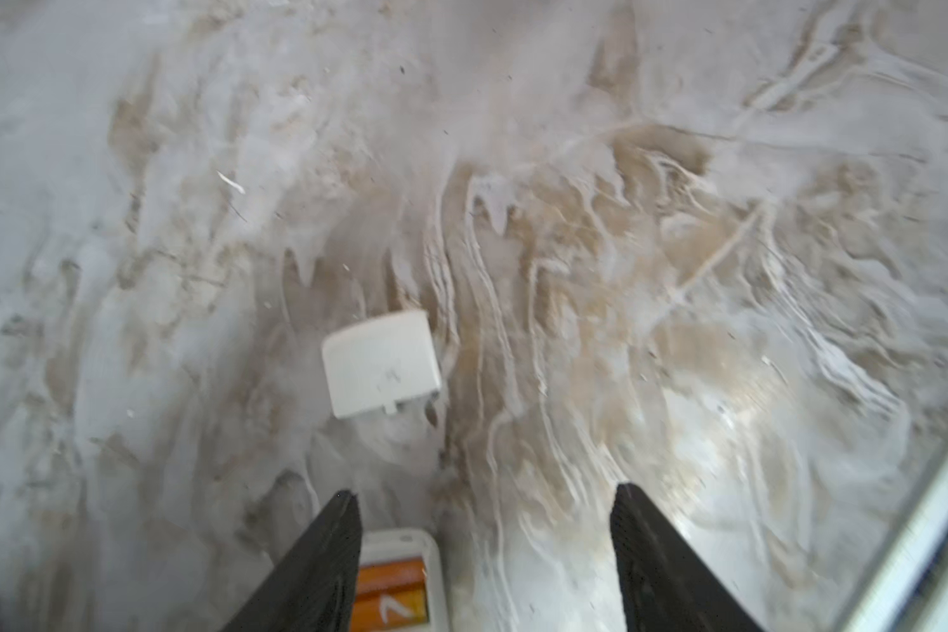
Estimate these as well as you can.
gripper-frame up/down to the open remote near (403, 542) - Down: 7.1 centimeters.
the open remote near (403, 542) offset left or right - Left: 2.9 centimeters.
lateral correction for the battery cover near (381, 363) - Left.
